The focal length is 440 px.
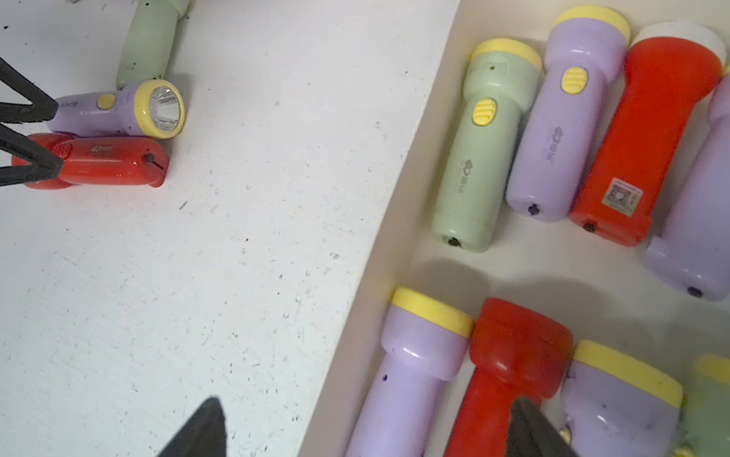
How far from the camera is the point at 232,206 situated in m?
0.34

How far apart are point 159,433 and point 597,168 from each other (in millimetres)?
308

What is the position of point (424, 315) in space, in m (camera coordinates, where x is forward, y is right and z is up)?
(0.227, 0.030, -0.039)

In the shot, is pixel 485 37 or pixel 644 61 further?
pixel 485 37

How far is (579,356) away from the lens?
213 mm

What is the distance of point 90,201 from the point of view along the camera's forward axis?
37.5 centimetres

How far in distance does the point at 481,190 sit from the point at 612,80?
4.02 inches

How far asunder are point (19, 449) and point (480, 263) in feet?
1.11

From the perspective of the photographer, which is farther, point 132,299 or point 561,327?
point 132,299

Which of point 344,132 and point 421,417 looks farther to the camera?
point 344,132

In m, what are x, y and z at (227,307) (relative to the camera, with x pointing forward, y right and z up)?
(0.312, -0.095, -0.049)

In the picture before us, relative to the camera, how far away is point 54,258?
36.8 centimetres

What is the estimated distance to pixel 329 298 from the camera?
29.4 cm

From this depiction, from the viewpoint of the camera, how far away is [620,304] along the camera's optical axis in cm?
24.4

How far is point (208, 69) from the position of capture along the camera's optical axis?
38.4 centimetres

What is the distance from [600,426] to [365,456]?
0.354 feet

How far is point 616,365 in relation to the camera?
201 mm

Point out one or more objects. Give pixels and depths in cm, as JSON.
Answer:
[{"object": "green flashlight", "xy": [150, 28], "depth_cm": 37.3}]
